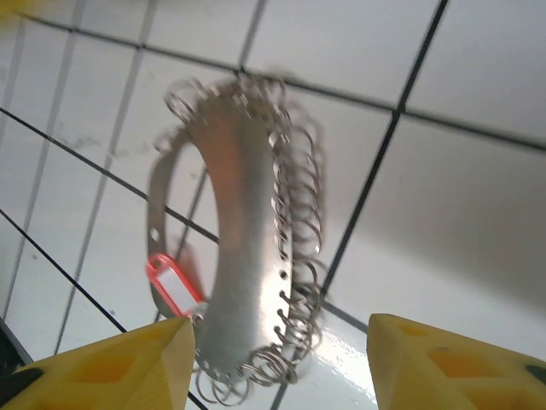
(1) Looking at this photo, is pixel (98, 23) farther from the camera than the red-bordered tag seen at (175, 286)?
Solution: Yes
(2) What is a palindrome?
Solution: A palindrome is a word or phrase that reads the same forwards and backwards.
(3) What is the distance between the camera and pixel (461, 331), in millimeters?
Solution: About 139mm from the camera.
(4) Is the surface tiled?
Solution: Yes, it's tiled.
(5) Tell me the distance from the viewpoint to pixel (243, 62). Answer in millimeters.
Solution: Close to 201mm.
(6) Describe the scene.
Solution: A curved metal plate with many wire rings along its edges lies on white tiles with dark grout lines. A small tag is attached near its handle-like side. Yellow gripper fingers show at the bottom of the view.
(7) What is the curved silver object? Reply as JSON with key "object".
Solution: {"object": "metal plate with a handle and wire rings"}
